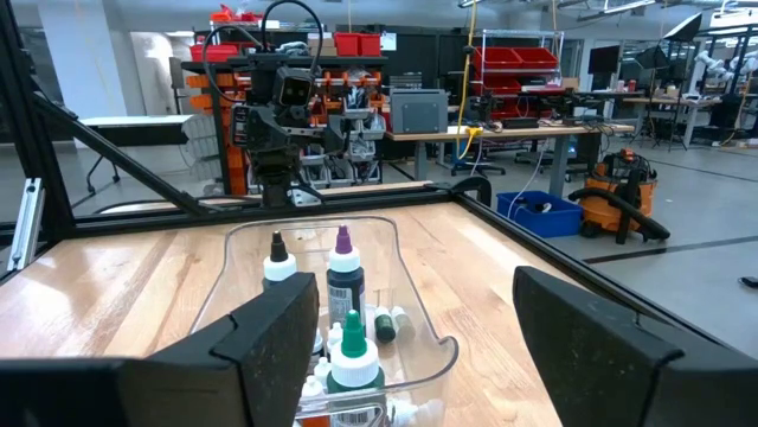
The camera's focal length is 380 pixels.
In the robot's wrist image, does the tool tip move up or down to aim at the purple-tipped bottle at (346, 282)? down
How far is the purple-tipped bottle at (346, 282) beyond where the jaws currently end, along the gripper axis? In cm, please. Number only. 15.1
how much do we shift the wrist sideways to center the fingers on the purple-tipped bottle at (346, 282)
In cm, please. left 3.6
